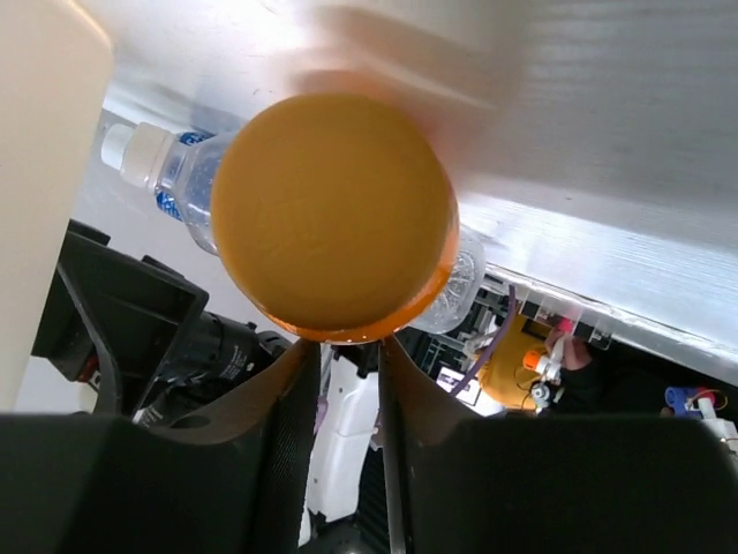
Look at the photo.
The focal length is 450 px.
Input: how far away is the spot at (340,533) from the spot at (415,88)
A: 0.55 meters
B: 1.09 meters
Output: A
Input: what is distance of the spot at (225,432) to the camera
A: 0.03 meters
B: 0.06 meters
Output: B
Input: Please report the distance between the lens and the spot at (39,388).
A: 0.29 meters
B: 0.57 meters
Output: B
